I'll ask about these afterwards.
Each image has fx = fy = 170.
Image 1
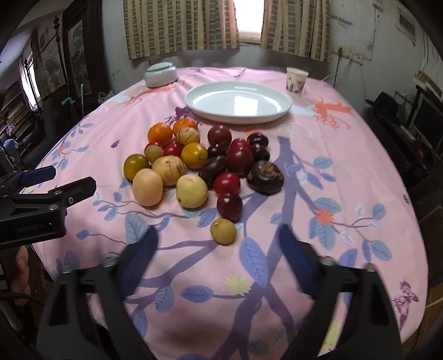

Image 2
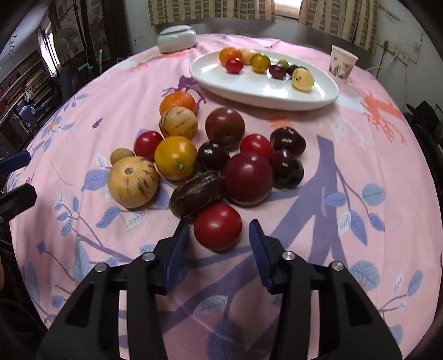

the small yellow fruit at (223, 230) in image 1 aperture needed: 0.03 m
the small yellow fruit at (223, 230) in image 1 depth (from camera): 0.16 m
